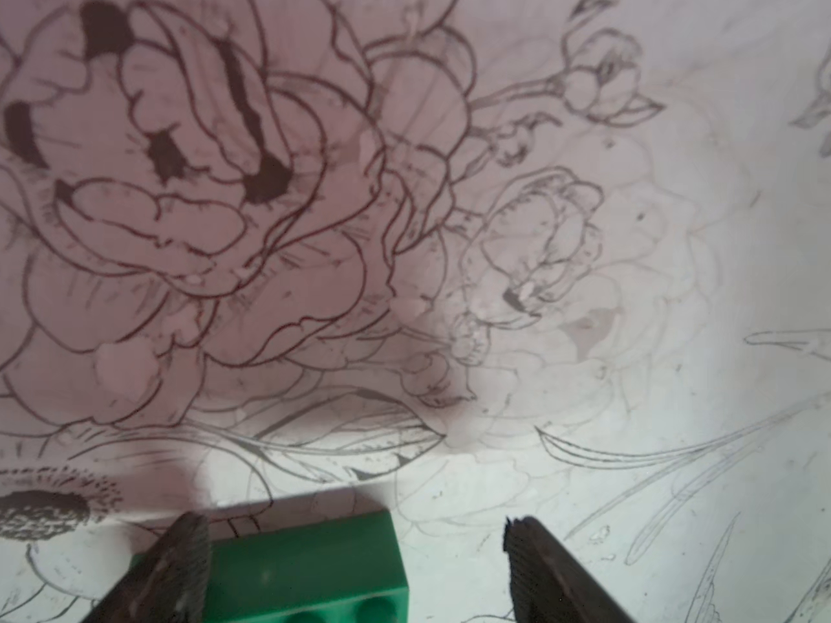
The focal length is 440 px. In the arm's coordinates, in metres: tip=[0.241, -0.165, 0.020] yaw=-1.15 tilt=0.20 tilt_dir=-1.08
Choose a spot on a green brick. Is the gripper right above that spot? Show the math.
Green brick: pixel (306, 591)
Spot straight below the gripper: (352, 485)
Error right in the image: about -0.013 m
Error up in the image: about -0.013 m
Image right, in the arm's axes = (cos(yaw), sin(yaw)) = (cos(-1.15), sin(-1.15)) = (0.408, -0.913)
Image up, in the arm's axes = (-sin(yaw), cos(yaw)) = (0.913, 0.408)
Move = error right * image right + error up * image up = -0.013 * (0.408, -0.913) + (-0.013) * (0.913, 0.408) = (-0.017, 0.007) m
Target = tip + move = (0.241, -0.165) + (-0.017, 0.007) = (0.224, -0.158) m
Distance to move = sqrt((-0.017)^2 + 0.007^2) = 0.018 m
Lined up (within 0.02 m)? 0.018 < 0.02, so yes
